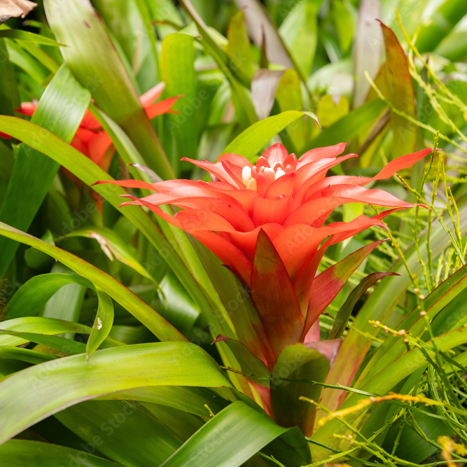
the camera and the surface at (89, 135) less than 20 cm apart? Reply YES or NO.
NO
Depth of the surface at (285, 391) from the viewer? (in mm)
296
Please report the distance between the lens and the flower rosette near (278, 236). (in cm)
27.1
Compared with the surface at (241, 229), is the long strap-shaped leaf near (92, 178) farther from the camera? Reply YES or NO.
YES
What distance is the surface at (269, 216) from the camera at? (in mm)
272
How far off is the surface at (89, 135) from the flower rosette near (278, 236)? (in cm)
23.9
